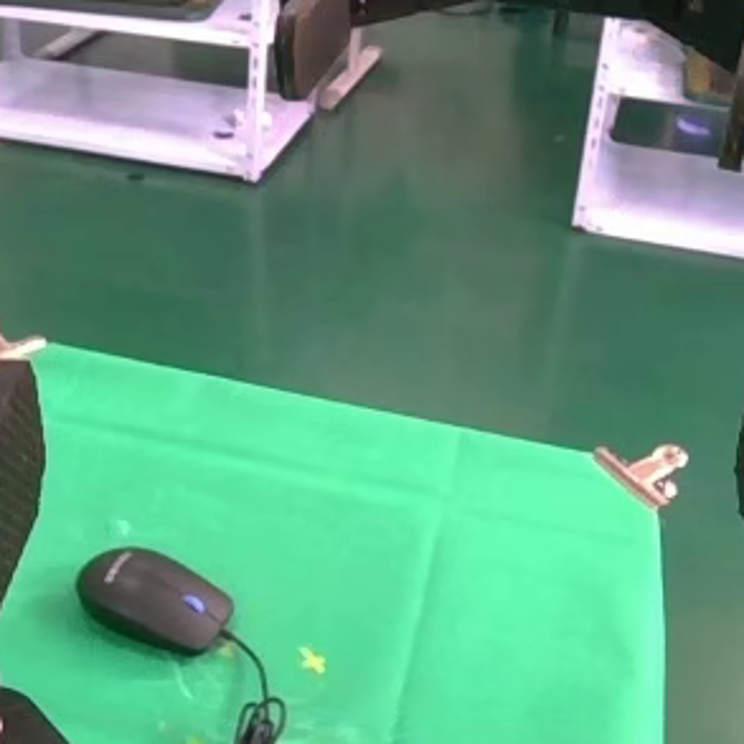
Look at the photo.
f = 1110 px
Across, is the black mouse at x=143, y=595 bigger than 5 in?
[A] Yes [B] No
[B] No
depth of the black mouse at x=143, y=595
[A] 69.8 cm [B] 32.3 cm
[A] 69.8 cm
